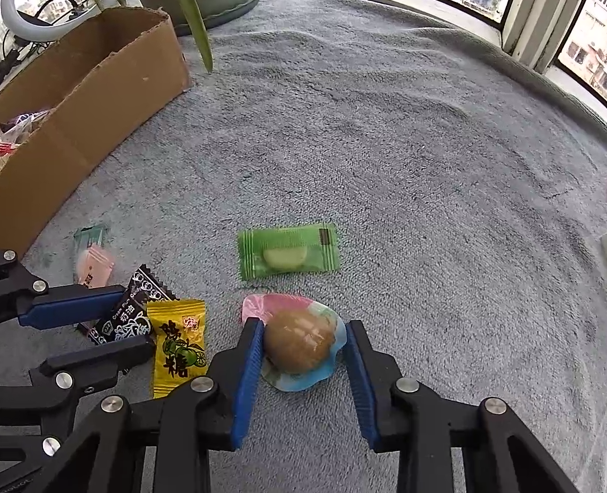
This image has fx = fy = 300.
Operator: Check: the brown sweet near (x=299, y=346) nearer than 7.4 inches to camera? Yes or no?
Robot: Yes
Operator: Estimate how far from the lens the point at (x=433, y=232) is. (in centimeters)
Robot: 14.5 centimeters
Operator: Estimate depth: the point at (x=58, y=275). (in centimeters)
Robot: 14.1 centimeters
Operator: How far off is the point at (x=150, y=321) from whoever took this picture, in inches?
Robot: 4.7 inches
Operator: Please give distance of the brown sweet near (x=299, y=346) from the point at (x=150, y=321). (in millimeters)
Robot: 68 millimeters
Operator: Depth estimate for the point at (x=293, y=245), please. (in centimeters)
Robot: 14.0 centimeters
